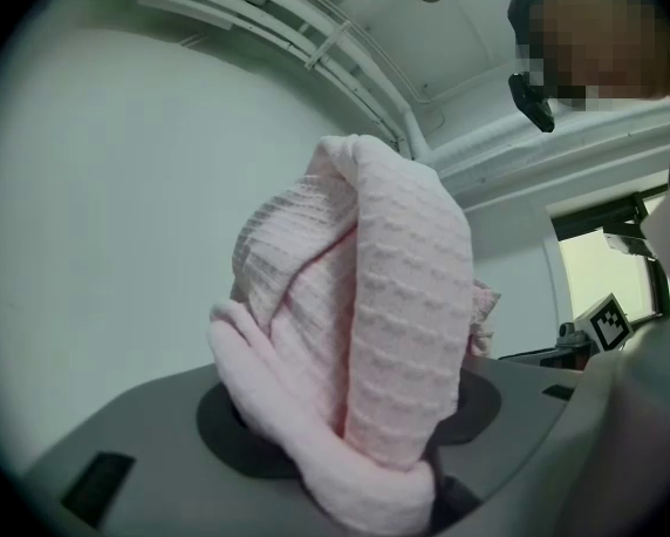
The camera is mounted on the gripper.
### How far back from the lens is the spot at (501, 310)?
31.7 inches

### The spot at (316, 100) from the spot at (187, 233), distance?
56.4 inches

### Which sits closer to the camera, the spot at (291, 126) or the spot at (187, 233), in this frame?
The spot at (187, 233)

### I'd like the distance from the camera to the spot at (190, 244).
20.8 inches

